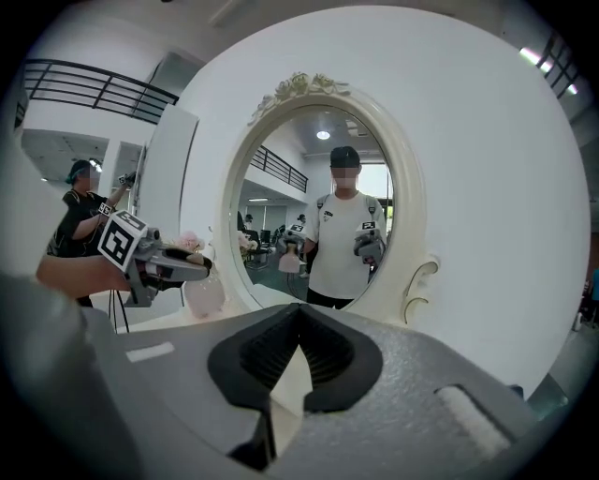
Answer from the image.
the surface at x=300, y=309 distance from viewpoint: 0.094 metres
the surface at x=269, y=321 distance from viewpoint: 0.075 metres
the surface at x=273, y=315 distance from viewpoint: 0.083 metres
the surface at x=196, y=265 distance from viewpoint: 0.208 metres
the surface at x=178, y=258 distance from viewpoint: 0.216 metres
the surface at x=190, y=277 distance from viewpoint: 0.195 metres
